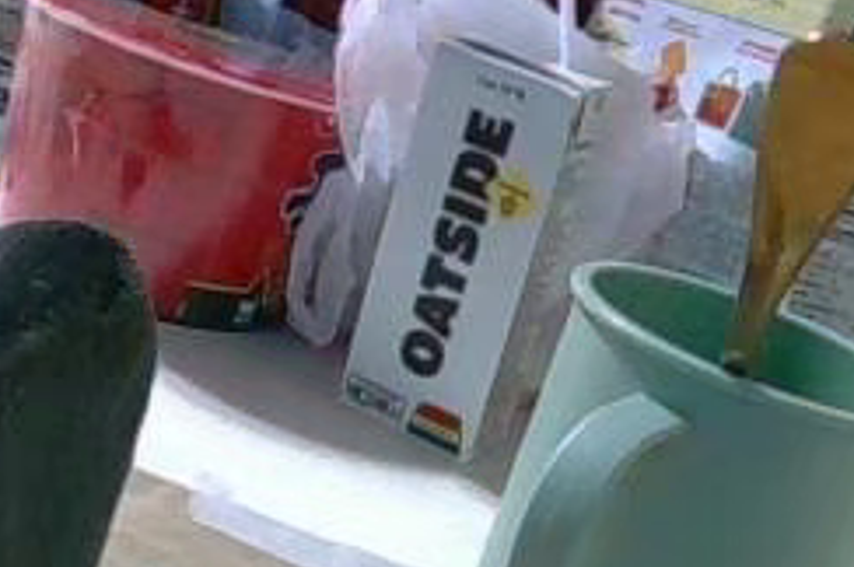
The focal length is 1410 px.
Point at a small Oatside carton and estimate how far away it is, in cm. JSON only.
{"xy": [470, 264], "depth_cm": 40.6}
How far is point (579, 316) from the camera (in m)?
0.302
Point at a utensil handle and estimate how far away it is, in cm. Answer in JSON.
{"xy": [621, 435], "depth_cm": 25.7}
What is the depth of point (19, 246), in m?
0.088
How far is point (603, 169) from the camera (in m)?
0.412
